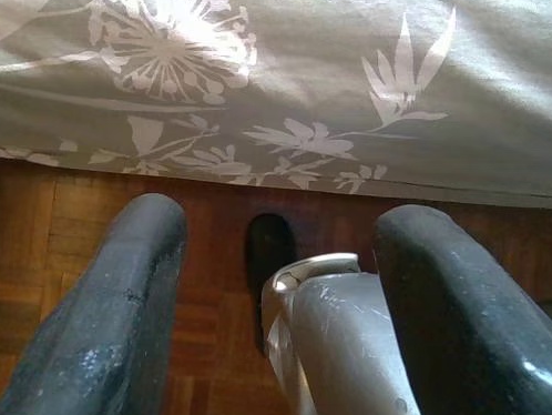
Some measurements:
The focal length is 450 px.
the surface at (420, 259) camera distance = 3 in
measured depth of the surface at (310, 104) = 10 in
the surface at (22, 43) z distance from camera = 9 in
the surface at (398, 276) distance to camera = 4 in
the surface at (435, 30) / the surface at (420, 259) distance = 8 in
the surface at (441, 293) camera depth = 3 in
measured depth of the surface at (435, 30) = 9 in
